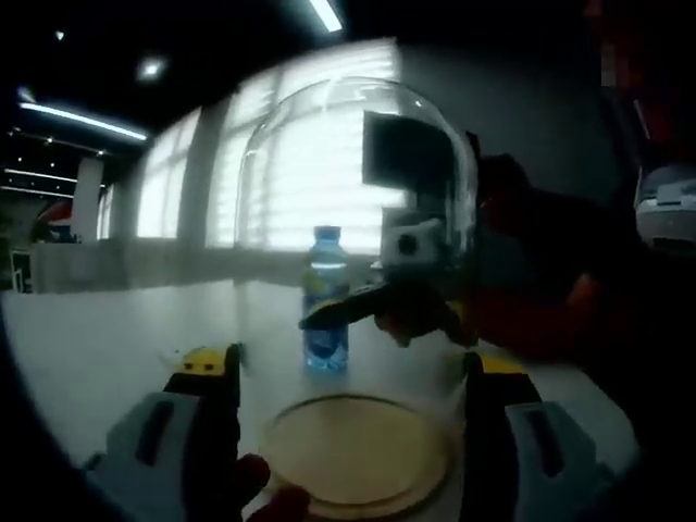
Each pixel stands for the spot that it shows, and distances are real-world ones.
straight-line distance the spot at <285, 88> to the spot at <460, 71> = 1.59 m
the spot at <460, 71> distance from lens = 1.20 m
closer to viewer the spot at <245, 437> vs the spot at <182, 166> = The spot at <245, 437>
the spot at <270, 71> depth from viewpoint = 1.84 m
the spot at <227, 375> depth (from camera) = 0.07 m
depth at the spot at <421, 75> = 1.32 m
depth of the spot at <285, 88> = 1.74 m
